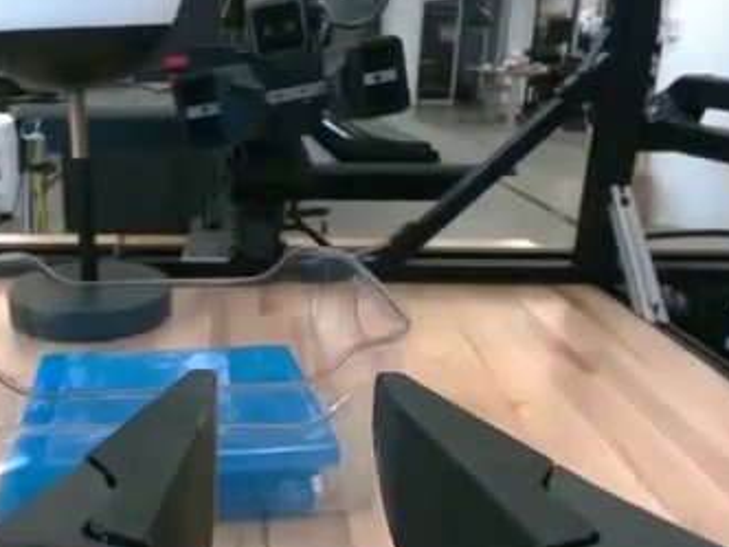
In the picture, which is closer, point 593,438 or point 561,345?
point 593,438

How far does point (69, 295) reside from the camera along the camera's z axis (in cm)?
50.8

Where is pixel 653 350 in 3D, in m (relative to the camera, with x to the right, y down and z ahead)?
(0.192, 0.052, 0.523)

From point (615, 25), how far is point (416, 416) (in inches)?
27.51

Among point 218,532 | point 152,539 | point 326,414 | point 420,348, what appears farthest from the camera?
point 420,348

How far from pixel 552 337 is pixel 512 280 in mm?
118

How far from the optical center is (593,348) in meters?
0.519

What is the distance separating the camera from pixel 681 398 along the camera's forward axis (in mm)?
464

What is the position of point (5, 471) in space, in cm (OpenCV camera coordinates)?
(-17.8, 9.9, 32.8)

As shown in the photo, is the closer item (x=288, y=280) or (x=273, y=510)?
(x=273, y=510)

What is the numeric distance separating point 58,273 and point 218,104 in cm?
19.1

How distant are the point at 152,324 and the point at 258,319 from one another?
7.8 centimetres

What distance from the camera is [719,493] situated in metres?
0.383

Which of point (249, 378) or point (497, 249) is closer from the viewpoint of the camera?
point (249, 378)

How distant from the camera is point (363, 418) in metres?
0.413

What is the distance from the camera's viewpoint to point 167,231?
0.723 metres

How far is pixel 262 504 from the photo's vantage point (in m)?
0.334

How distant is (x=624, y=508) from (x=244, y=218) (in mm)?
592

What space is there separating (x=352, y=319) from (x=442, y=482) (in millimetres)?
453

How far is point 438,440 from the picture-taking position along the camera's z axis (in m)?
0.083

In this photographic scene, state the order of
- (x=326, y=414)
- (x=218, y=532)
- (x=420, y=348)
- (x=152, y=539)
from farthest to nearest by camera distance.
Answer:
(x=420, y=348) > (x=326, y=414) > (x=218, y=532) > (x=152, y=539)

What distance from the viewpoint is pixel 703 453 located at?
1.360 ft

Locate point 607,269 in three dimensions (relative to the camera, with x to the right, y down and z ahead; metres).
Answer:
(0.206, -0.004, 0.663)
